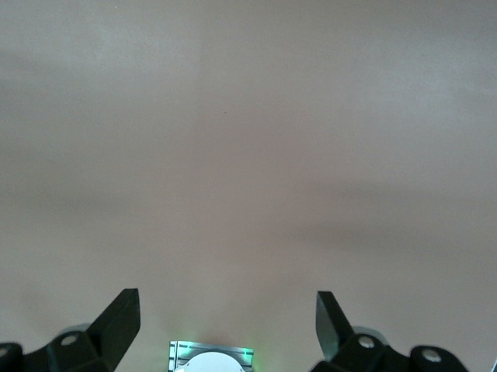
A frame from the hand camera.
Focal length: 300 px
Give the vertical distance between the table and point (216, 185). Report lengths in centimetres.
0.0 cm.
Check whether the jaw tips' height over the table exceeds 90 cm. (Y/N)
N.
